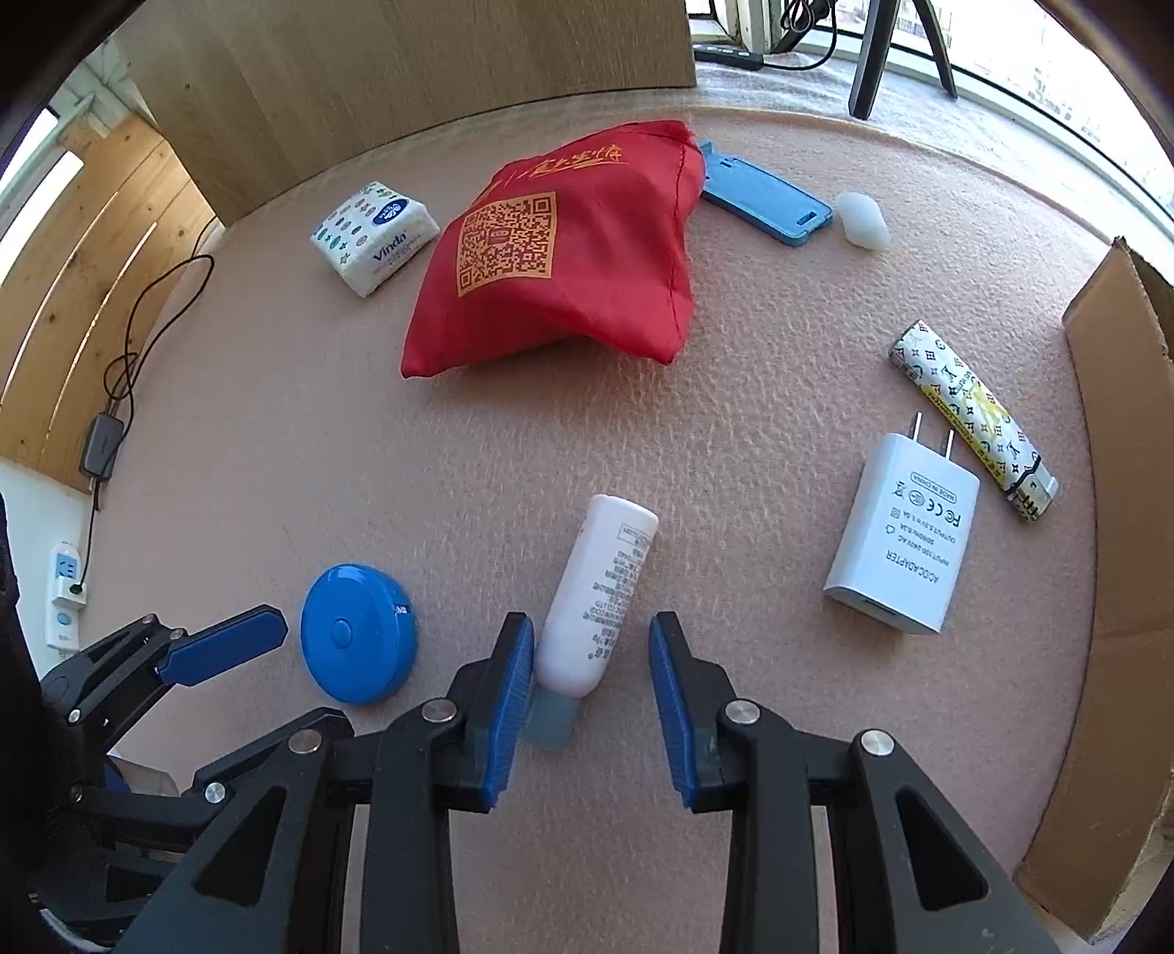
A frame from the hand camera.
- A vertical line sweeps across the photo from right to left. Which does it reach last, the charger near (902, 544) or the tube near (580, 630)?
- The tube
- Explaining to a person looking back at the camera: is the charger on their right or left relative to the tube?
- Left
